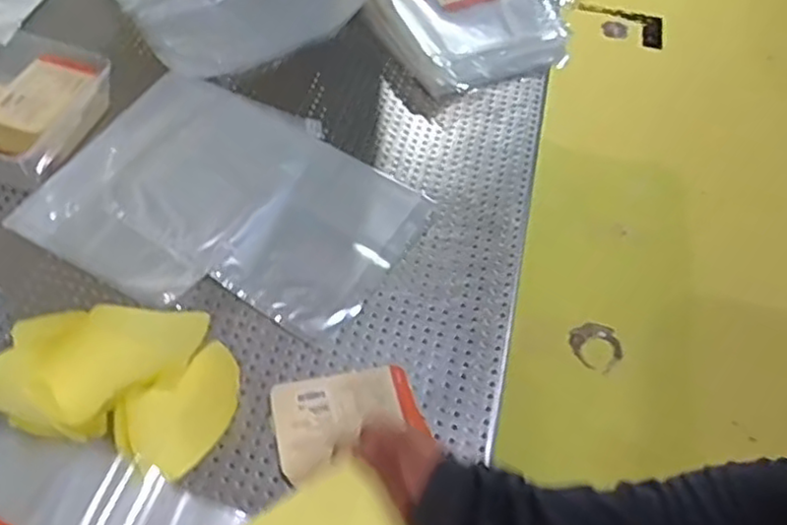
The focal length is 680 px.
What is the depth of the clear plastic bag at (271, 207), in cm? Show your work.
Edge pixels: (121, 117), (382, 279)
Real span: about 35.6 cm
Span in the image = sqrt((382 - 121)^2 + (279 - 117)^2) = 307 px
Distance = focal length * real span / span in the image = 680 * 35.6 / 307 = 78.9 cm
